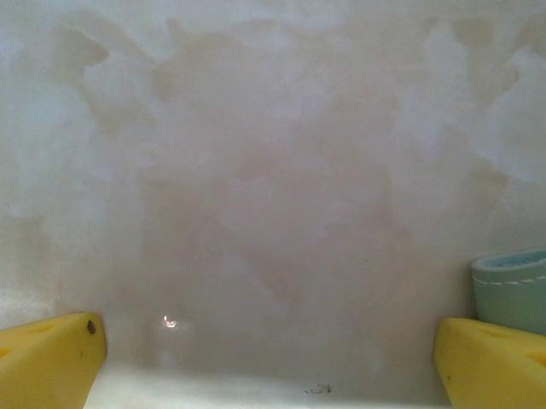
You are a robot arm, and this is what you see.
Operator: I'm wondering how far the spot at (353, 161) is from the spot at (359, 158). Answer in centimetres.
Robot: 0.2
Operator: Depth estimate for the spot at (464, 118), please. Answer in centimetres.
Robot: 8.5
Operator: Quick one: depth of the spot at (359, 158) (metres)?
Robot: 0.086
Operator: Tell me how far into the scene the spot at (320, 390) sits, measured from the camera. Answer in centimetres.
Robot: 9.5
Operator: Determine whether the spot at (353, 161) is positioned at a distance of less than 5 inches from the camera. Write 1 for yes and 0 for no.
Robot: 1
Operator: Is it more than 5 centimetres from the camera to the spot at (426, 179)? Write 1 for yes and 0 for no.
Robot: 1
